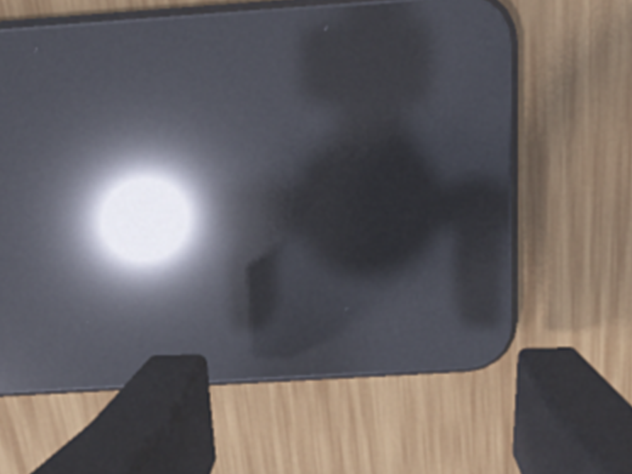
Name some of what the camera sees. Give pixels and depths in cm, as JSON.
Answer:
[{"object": "phone", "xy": [163, 196], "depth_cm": 13.1}]

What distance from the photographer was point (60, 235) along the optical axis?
0.134m

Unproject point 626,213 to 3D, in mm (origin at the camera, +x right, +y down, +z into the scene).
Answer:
(61, -5, 134)

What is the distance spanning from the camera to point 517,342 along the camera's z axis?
0.464 feet

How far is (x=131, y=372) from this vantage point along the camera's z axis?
0.140 metres

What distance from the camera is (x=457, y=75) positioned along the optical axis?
12.3cm

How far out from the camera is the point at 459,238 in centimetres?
12.9

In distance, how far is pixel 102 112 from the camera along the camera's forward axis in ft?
0.422

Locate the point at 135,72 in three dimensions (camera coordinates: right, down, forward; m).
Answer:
(-0.032, -0.029, 0.127)

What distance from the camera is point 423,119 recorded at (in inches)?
4.92

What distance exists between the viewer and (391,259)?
0.429 ft
